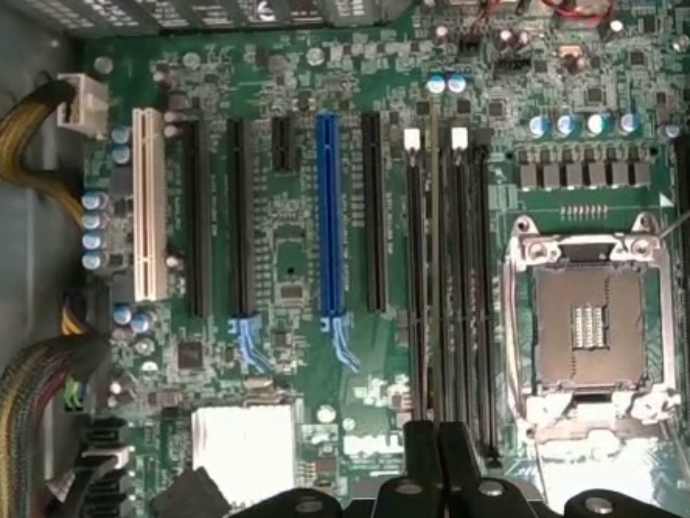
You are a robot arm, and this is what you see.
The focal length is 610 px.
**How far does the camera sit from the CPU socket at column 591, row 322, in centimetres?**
Its depth is about 27.9 centimetres.

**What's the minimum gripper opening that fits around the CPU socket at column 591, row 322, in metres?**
Somewhere near 0.077 metres.

